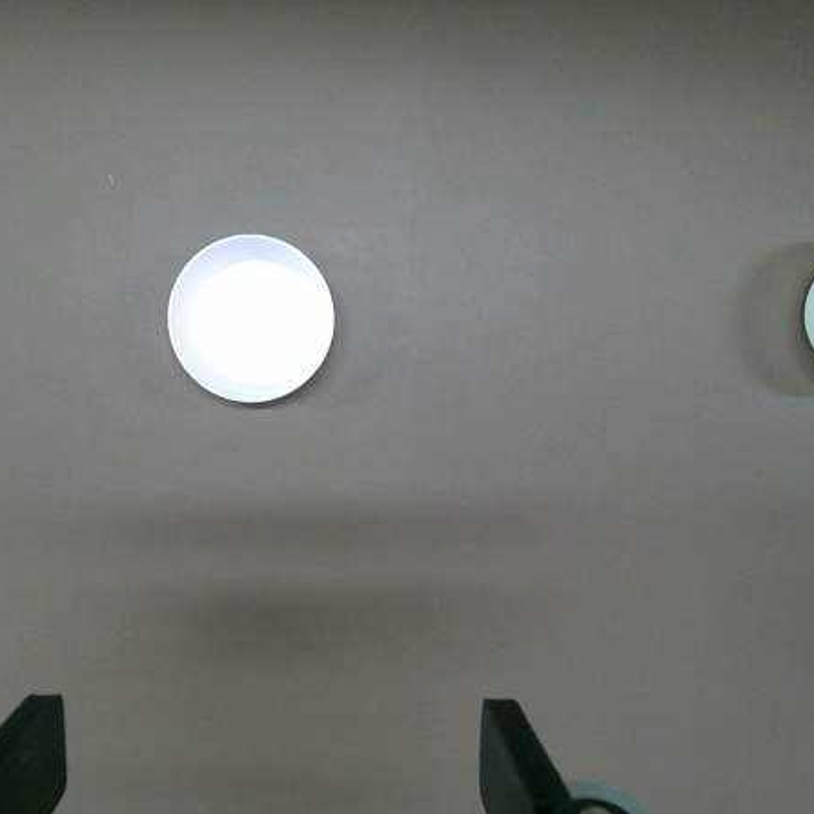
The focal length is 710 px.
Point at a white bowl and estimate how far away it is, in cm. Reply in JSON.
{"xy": [252, 314], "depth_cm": 54.7}
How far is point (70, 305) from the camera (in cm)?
54.9
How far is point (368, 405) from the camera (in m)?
0.555
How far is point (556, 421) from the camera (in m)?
0.553
